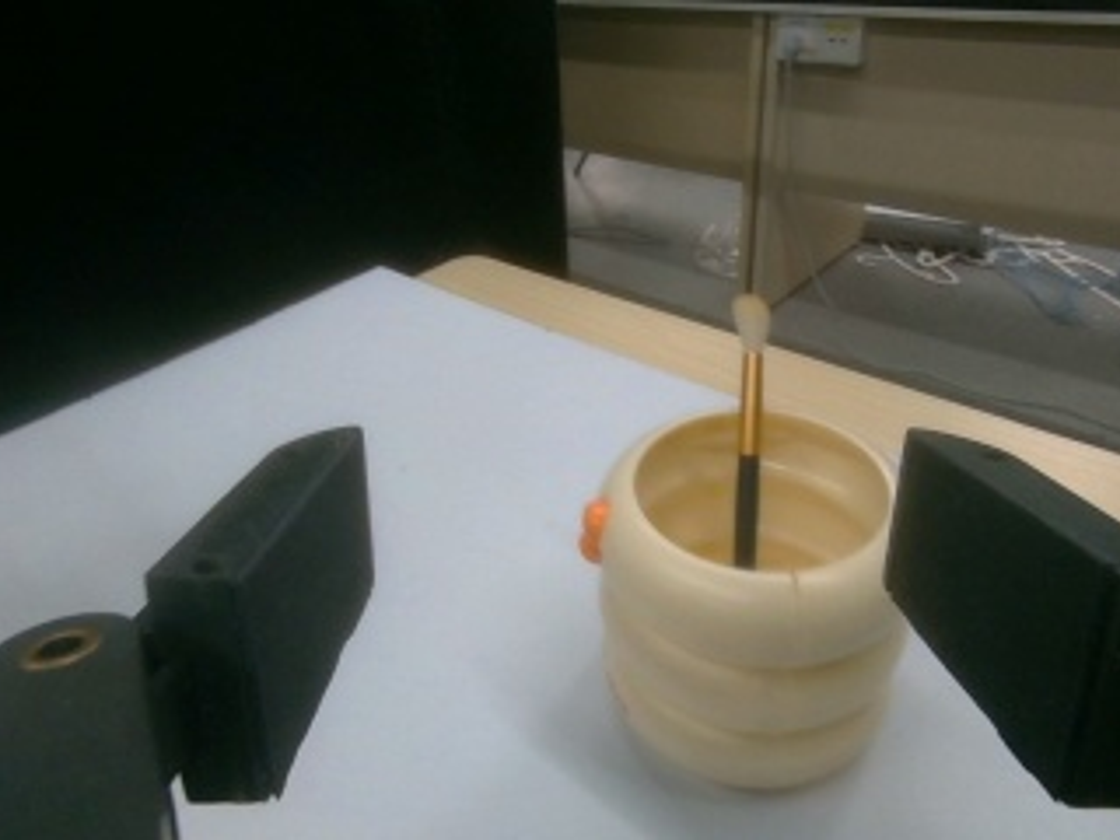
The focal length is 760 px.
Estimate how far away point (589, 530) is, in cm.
24.4
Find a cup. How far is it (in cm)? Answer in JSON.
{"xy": [754, 652], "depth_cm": 21.0}
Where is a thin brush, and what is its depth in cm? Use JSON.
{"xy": [754, 313], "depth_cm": 26.1}
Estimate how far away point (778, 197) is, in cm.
166.9
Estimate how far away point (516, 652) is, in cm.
31.6
